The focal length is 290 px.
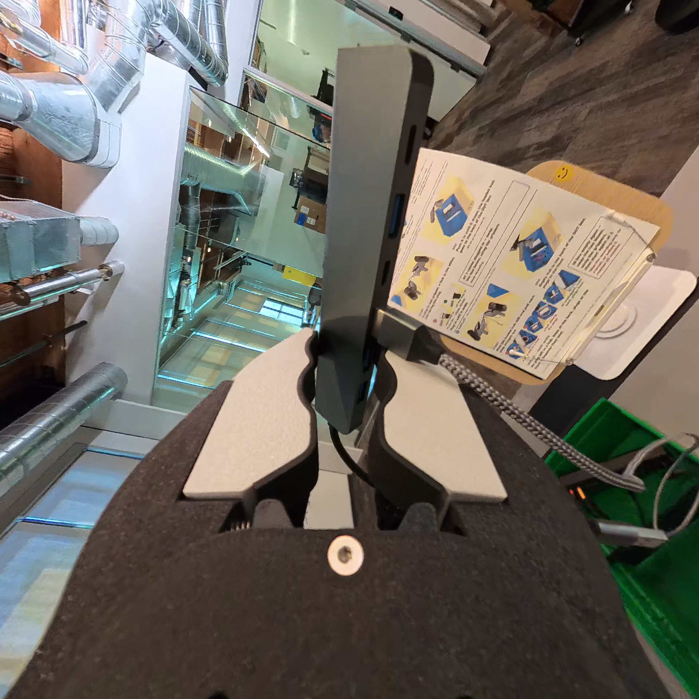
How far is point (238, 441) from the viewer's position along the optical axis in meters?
0.073

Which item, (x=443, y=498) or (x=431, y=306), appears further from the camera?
(x=431, y=306)

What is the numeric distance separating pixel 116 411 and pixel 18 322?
1.093 metres

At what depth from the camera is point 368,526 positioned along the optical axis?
2.872 m

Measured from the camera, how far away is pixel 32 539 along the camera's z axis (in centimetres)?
215.9

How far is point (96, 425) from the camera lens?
2998 millimetres

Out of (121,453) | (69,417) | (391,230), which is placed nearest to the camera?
(391,230)

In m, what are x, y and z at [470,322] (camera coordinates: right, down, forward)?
(0.227, -0.052, 0.550)

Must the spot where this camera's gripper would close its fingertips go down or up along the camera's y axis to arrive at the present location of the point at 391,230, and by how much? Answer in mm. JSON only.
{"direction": "up", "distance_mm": 30}

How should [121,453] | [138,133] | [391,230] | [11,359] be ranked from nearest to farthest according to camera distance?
[391,230] → [11,359] → [138,133] → [121,453]

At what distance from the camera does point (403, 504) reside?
0.240 feet

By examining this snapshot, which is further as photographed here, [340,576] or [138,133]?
[138,133]

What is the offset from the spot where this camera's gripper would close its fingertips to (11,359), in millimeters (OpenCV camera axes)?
(-2295, 76, 1845)

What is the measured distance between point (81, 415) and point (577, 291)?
327.1 centimetres

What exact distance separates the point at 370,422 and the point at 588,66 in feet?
11.411

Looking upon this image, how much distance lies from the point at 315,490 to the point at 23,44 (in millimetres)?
3770

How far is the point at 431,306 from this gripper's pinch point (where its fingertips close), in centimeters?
45.1

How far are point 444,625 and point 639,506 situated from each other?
0.672 metres

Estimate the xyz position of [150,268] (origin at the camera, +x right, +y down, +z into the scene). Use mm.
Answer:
(-1717, -697, 2536)

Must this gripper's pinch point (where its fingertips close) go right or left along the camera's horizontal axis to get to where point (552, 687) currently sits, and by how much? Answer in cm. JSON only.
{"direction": "right", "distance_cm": 2.7}

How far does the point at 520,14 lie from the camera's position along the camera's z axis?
2118mm

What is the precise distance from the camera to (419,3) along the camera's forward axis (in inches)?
115.55

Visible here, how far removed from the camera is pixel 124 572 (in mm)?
50

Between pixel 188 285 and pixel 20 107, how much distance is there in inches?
102.36

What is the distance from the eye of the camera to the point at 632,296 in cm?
57.7

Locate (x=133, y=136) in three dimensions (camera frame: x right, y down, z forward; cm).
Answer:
(-156.5, -154.7, 212.8)
